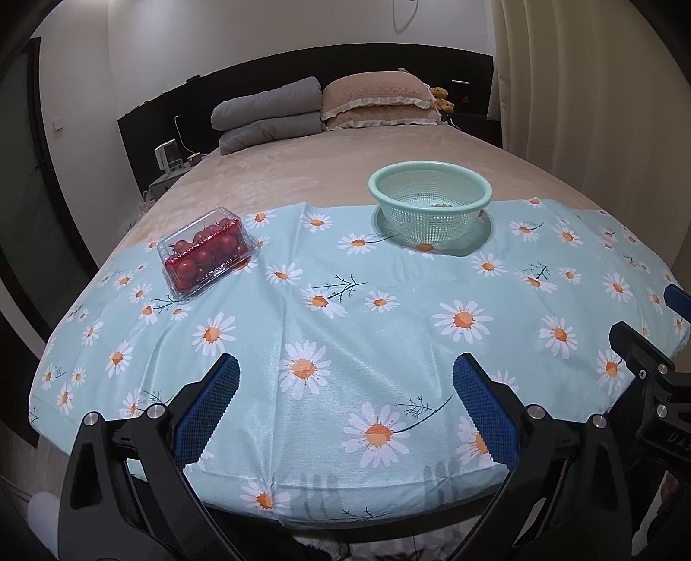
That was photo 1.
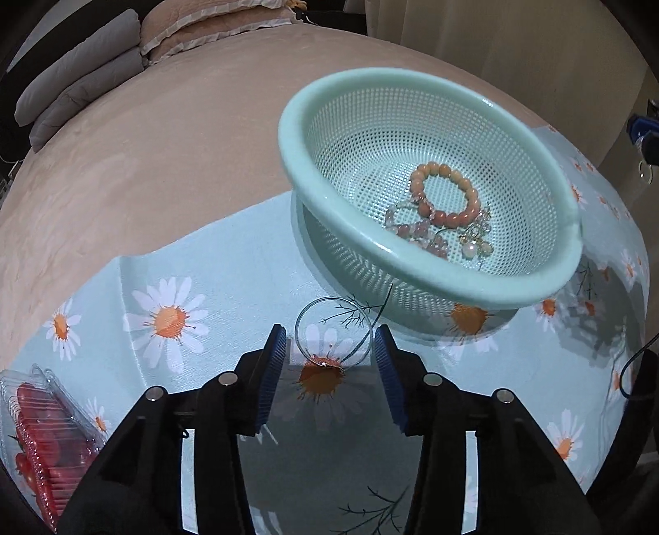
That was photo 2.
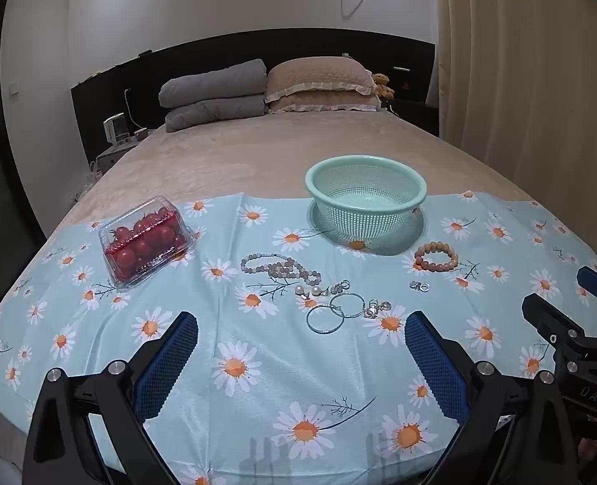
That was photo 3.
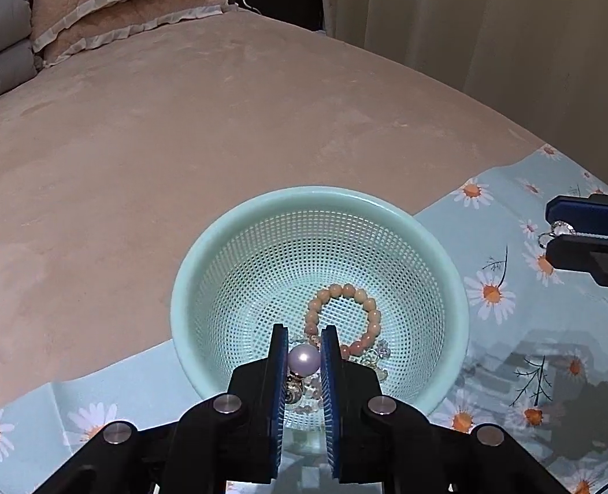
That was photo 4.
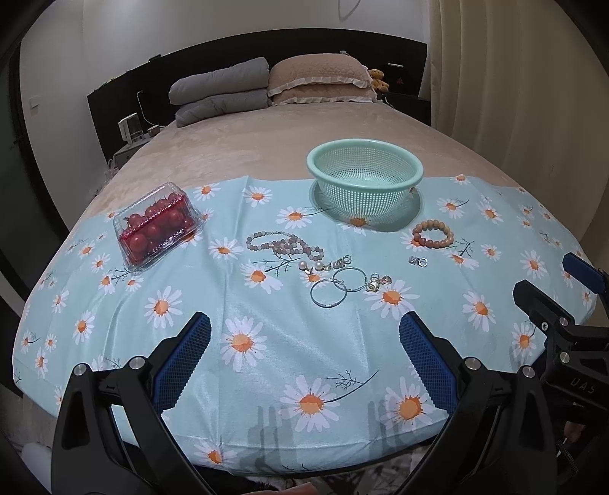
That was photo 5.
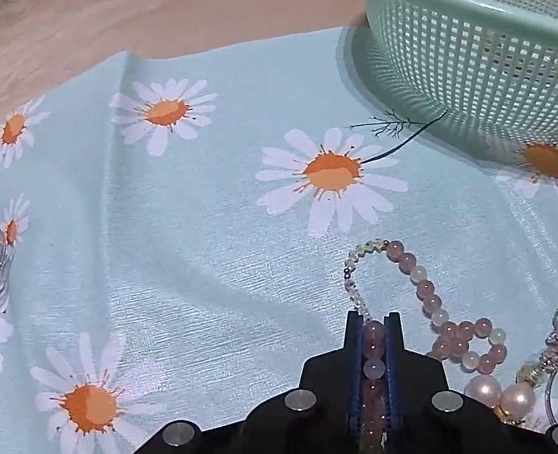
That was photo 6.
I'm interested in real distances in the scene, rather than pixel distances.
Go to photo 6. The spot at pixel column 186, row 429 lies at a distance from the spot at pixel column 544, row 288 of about thirteen centimetres.
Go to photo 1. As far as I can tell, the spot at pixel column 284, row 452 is twenty centimetres from the camera.
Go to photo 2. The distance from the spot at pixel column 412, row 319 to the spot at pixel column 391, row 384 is seven centimetres.
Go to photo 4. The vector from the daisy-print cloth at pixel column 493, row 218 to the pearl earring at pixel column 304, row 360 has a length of thirty-six centimetres.
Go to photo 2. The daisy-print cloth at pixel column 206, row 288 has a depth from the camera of fifteen centimetres.
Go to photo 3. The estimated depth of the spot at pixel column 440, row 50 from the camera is one hundred twenty centimetres.
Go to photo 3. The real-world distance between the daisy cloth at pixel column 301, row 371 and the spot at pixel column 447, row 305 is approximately twenty-one centimetres.
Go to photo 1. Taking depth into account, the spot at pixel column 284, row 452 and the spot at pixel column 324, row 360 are ten centimetres apart.
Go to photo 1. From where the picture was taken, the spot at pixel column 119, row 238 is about one hundred forty-seven centimetres away.
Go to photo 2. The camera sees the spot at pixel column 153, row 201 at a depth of eighteen centimetres.
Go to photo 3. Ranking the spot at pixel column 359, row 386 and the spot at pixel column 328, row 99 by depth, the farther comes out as the spot at pixel column 328, row 99.
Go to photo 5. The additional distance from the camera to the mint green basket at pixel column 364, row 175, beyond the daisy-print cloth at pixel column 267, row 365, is twenty-six centimetres.
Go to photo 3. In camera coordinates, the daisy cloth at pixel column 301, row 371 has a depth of twenty-four centimetres.
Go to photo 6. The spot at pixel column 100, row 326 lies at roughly thirteen centimetres from the camera.
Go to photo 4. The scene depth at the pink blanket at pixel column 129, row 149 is forty-six centimetres.
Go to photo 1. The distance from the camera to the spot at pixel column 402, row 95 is one hundred nineteen centimetres.
